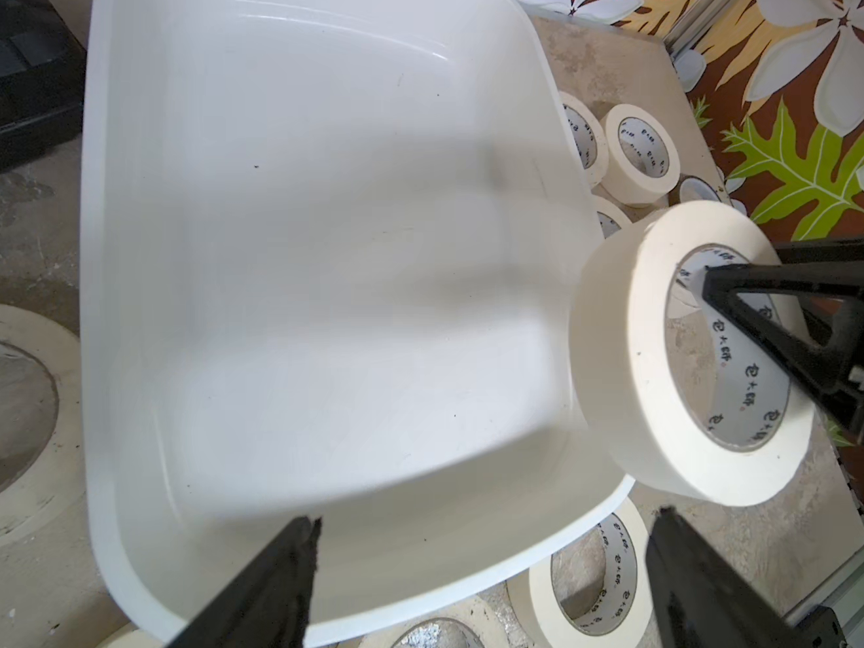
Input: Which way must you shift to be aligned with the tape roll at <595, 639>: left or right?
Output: right
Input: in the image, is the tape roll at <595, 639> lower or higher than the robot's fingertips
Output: lower
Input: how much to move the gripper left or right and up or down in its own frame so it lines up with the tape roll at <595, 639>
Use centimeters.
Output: right 7.3 / down 25.9
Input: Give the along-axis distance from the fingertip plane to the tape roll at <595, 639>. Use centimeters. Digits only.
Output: 11.3
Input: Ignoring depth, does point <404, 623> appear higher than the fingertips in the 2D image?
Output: no
